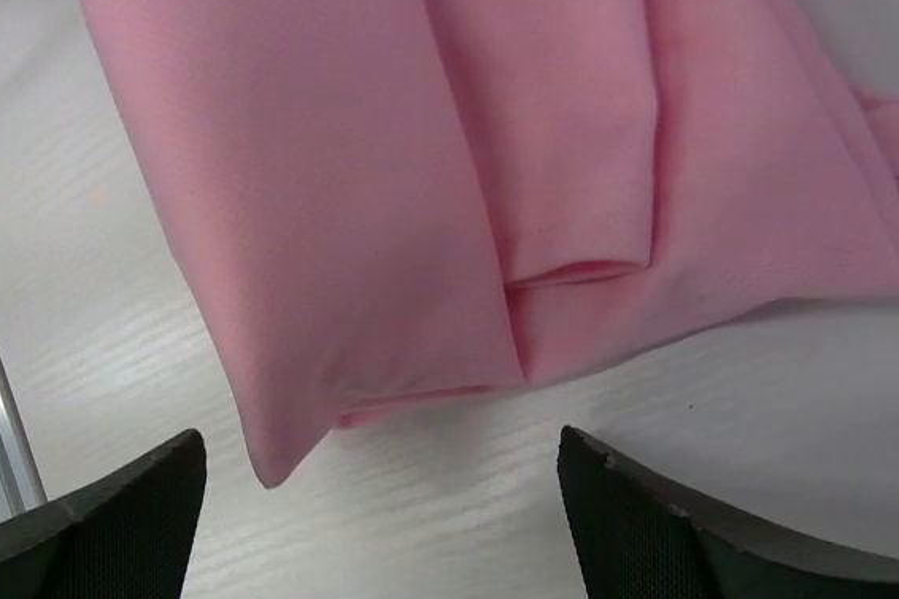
The gap between the jaw tips and the fabric at <526, 119> is about 0.087 m.
